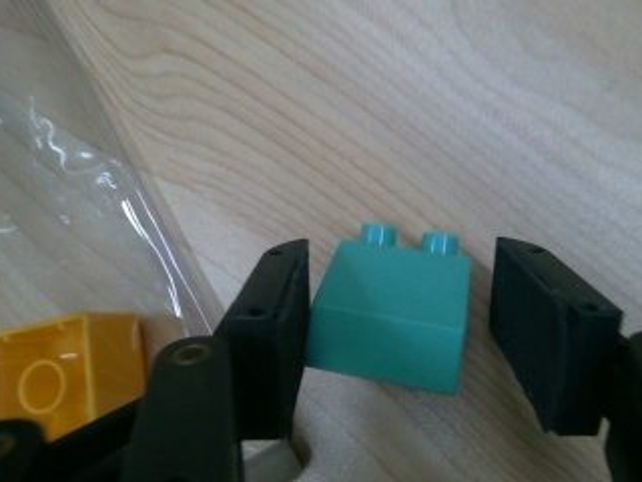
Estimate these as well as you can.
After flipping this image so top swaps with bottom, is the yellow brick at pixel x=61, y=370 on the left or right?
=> left
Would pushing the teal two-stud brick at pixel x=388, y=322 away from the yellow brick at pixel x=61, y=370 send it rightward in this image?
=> yes
